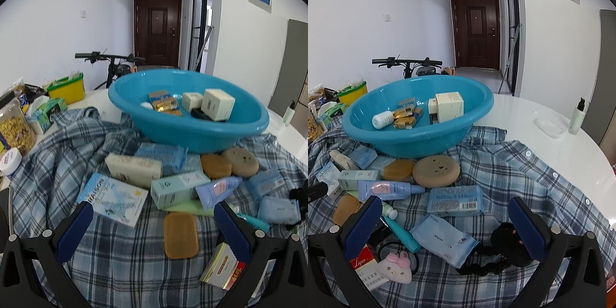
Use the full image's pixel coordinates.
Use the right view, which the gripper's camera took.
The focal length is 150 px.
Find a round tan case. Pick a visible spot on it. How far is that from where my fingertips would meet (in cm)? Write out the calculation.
Where the fingertips would meet: at (444, 195), depth: about 12.9 cm
Round tan case: at (436, 170), depth: about 25.2 cm
Ahead = object depth - fingertip depth = 25.2 - 12.9 = 12.3 cm
Right of the fingertips: about -1.4 cm
Down from the fingertips: about -0.9 cm
Straight-line distance = sqrt(ahead^2 + right^2 + down^2) = sqrt(12.3^2 + (-1.4)^2 + (-0.9)^2) = 12.4 cm
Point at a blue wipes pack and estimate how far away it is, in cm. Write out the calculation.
Position in the image: (454, 202)
Opposite edges: (427, 203), (483, 199)
Apparent size = sqrt((483 - 427)^2 + (203 - 199)^2) = 56 px
Real size: about 7.9 cm
Distance from the camera = focal length * real size / apparent size = 150 * 7.9 / 56 = 21.2 cm
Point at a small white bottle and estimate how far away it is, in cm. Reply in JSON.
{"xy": [382, 119], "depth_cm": 36.3}
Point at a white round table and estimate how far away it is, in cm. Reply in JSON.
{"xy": [566, 157], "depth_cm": 27.3}
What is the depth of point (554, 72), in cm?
104.9
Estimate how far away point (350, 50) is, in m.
0.71
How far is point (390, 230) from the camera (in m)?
0.19
